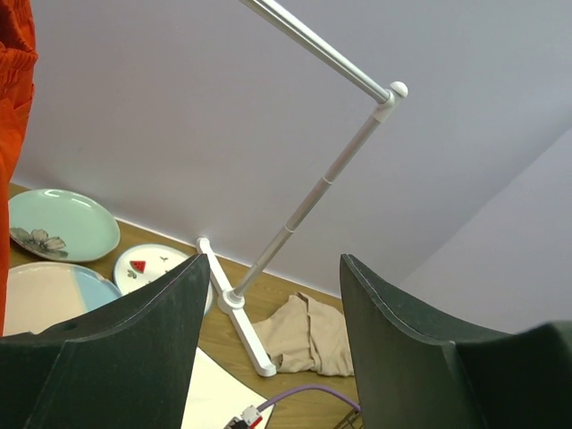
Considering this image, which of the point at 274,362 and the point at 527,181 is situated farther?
the point at 527,181

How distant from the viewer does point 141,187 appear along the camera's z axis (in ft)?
2.53

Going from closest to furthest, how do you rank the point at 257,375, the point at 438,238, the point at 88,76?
the point at 88,76 < the point at 257,375 < the point at 438,238

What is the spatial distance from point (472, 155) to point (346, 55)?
445 mm

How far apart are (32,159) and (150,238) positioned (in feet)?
0.92

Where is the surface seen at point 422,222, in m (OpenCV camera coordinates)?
(0.387, 0.012, 1.008)

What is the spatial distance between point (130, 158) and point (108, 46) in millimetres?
215

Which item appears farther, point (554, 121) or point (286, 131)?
point (554, 121)

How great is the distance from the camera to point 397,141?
0.82 metres

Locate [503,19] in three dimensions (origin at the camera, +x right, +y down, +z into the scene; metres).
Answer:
(0.435, -0.403, 0.699)

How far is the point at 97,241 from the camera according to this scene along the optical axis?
696mm

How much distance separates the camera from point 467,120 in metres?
0.83

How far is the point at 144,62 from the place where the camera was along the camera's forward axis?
62.7 centimetres

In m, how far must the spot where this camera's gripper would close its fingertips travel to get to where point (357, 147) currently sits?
0.47

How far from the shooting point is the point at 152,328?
8.8 cm

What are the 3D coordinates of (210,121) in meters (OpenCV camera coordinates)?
(-0.159, -0.198, 0.715)

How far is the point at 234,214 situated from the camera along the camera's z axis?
863 mm

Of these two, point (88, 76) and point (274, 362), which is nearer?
point (88, 76)

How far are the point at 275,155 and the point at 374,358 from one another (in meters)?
0.72

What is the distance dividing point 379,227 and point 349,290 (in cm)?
89.0

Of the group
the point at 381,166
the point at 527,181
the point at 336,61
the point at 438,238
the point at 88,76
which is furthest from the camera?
the point at 438,238

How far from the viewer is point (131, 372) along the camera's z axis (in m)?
0.08

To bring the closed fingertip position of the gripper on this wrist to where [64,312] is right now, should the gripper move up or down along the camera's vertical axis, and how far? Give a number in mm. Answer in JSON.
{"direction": "down", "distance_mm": 126}

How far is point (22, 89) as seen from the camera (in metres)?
0.34

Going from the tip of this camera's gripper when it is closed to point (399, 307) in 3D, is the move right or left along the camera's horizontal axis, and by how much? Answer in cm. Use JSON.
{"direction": "right", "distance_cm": 3.4}

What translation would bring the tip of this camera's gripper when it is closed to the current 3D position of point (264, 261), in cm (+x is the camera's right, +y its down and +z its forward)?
(-4.1, 6.8, 56.8)

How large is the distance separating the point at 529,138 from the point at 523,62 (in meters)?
0.22
